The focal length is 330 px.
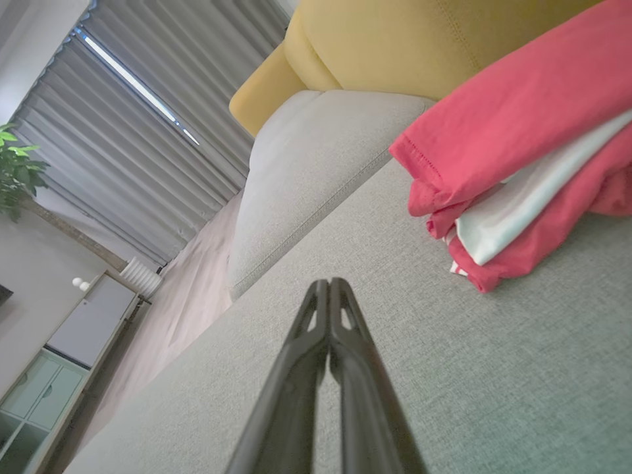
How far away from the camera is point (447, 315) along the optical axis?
181 millimetres

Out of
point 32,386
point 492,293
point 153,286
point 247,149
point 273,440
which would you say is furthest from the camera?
point 247,149

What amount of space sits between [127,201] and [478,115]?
416.2 centimetres

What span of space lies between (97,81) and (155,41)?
691mm

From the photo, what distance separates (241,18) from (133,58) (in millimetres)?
1089

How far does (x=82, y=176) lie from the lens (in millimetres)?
3551

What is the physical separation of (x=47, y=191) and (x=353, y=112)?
401.7 centimetres

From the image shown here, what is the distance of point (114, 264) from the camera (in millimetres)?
3236

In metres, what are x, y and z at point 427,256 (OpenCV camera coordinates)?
(0.078, 0.014, 0.223)

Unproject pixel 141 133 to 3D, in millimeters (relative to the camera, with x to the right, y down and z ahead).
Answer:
(-1798, -1067, 3465)

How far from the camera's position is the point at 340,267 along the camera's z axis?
290 mm

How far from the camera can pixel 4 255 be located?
2.59 m

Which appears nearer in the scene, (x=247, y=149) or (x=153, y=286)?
(x=153, y=286)

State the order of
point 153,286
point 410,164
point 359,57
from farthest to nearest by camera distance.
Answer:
point 153,286 → point 359,57 → point 410,164

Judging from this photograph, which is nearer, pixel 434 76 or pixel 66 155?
pixel 434 76

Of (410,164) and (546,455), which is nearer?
(546,455)

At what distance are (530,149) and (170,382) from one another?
1.464ft

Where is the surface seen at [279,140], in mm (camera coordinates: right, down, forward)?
(-139, -366, 1276)

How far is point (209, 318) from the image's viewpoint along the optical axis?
164.6 centimetres

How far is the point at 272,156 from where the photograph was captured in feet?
3.66

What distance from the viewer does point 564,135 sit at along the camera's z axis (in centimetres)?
14.8

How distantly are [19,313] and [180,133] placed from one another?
214.4 cm

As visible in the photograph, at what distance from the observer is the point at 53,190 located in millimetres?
3575
